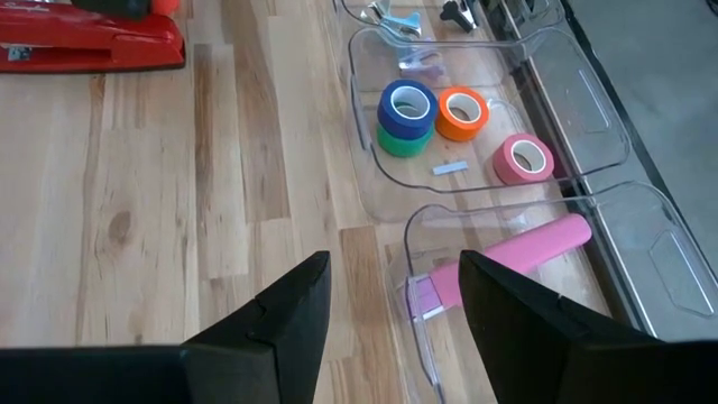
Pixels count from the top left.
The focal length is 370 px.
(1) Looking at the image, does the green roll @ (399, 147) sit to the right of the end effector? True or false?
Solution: True
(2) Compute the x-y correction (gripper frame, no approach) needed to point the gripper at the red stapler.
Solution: 30.6 centimeters to the left and 8.1 centimeters up in the gripper's own frame.
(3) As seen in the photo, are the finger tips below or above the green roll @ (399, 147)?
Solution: In the photo, the finger tips are below the green roll @ (399, 147).
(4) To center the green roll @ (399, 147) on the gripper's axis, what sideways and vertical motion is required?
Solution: The alignment correction needed for the green roll @ (399, 147) in the gripper's frame is 2.8 centimeters to the right and 2.9 centimeters down.
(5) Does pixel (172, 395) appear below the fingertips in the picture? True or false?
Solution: True.
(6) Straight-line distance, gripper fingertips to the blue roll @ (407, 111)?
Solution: About 31.1 centimeters.
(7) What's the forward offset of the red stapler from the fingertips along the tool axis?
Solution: 28.9 centimeters.
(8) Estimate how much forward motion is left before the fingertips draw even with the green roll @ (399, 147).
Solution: 30.0 centimeters more.
